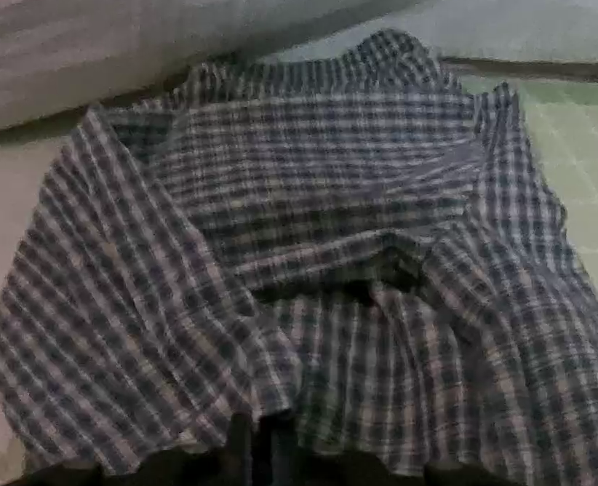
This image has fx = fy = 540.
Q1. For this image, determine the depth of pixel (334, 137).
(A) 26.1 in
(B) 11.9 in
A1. B

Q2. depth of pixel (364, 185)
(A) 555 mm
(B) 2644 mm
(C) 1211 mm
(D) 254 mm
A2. D

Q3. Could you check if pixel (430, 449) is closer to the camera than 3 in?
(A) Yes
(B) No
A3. B

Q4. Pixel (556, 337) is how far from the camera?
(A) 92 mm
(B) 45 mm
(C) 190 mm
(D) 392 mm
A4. C

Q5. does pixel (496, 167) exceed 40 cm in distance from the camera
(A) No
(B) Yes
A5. A

